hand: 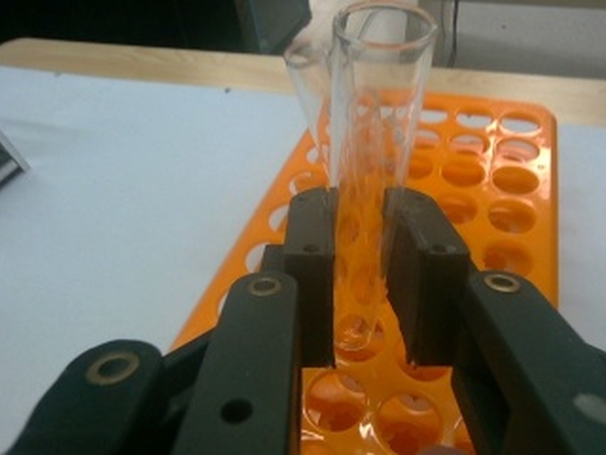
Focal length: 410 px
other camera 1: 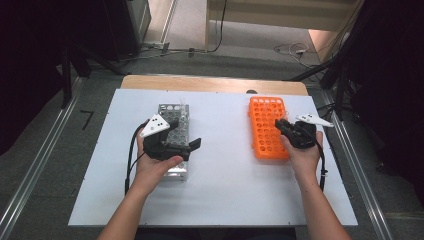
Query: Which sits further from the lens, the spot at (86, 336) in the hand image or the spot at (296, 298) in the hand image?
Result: The spot at (86, 336) in the hand image.
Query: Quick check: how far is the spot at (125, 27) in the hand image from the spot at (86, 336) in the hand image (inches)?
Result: Approx. 52.3 in.
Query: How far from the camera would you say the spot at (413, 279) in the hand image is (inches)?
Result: Approx. 3.1 in.
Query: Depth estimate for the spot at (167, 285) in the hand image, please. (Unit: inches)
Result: Approx. 9.0 in.
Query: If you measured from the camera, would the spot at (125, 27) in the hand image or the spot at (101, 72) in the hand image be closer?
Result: The spot at (101, 72) in the hand image.
